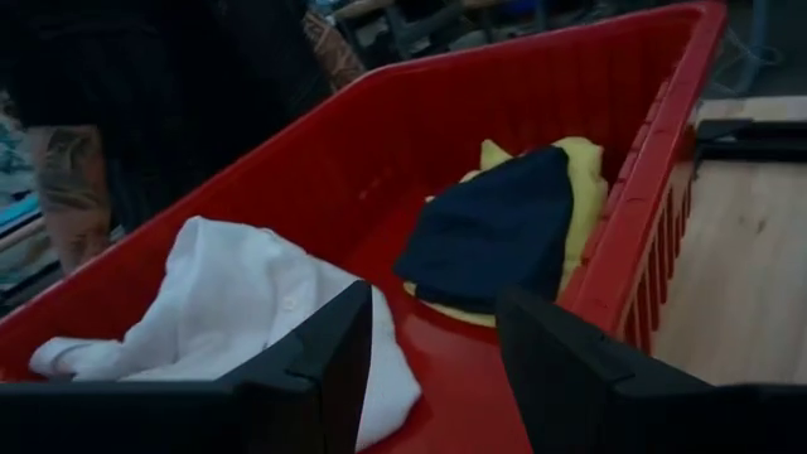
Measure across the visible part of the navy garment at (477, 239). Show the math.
Physical span ≈ 19.1 cm
Edges: (398, 258), (569, 218)
Apparent span = √((569 − 398)² + (258 − 218)²) = 176 px
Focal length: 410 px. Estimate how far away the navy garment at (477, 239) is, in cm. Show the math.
Depth = focal length × physical span / apparent span = 410 × 19.1 / 176 = 44.5 cm
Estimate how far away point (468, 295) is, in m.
0.396
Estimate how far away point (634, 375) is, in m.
0.060
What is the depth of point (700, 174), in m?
0.551
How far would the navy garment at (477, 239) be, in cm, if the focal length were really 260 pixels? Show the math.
Depth = focal length × physical span / apparent span = 260 × 19.1 / 176 = 28.2 cm
